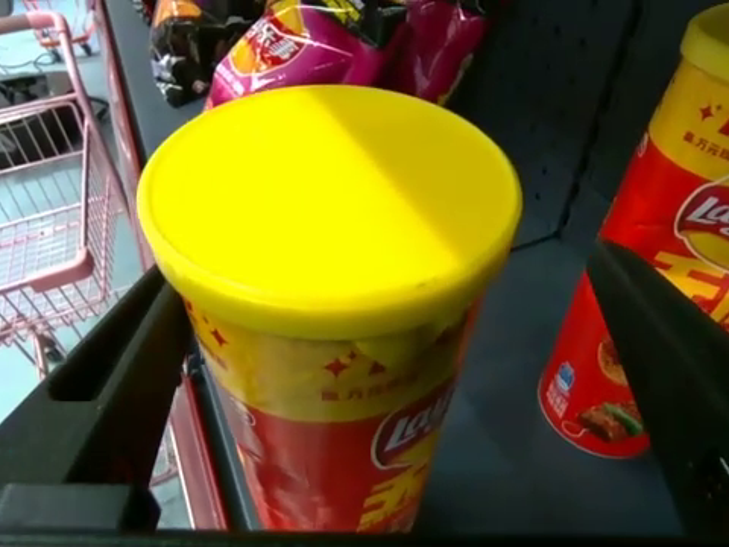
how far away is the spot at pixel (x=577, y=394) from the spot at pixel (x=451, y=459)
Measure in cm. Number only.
7.5

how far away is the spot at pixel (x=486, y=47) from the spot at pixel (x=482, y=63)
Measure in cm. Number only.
1.4

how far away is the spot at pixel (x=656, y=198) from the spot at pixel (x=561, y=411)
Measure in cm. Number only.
14.0

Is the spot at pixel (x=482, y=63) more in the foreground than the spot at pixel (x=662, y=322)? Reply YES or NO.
NO

